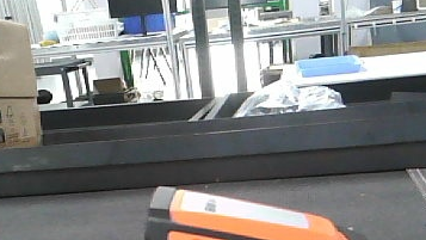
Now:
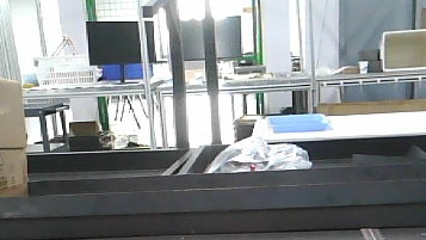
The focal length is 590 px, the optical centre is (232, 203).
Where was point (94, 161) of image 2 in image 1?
[114, 113]
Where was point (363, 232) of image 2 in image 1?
[410, 172]
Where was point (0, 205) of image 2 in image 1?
[8, 158]
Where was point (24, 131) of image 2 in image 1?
[34, 79]
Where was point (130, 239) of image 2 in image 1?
[150, 190]
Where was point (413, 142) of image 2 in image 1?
out of view
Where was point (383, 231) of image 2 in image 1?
out of view
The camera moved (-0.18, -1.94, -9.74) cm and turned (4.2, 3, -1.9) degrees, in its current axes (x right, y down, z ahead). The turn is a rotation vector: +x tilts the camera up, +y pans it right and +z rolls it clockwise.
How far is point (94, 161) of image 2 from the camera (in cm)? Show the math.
In image 1: (114, 113)
Lens distortion: small
Corrected for the turn = (114, 113) rotated by (-4.2, -3, 1.9) degrees = (85, 152)
Disparity in x = 85 - 94 = -9 px, too small to triangulate
Depth by eye ≈ 190.6 cm
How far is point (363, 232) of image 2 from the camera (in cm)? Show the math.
In image 1: (410, 172)
Lens distortion: small
Corrected for the turn = (410, 172) rotated by (-4.2, -3, 1.9) degrees = (377, 221)
Disparity in x = 377 - 363 = 14 px
Pixels from centre = 377 - 232 = 145 px
Depth = (focal length × move right - pixels from centre × move ahead) / disparity = (590 × (-0.18) - 145 × (-9.74)) / 14 = (-106.2 - (-1412.3)) / 14 = 1306.1 / 14 = 93.3 cm
